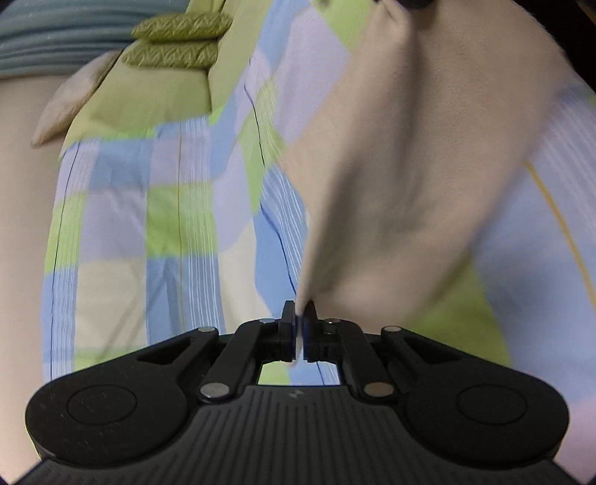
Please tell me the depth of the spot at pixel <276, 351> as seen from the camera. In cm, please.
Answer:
10.0
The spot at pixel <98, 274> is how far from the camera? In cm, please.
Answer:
40.6
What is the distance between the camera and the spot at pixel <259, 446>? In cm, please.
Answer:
4.4
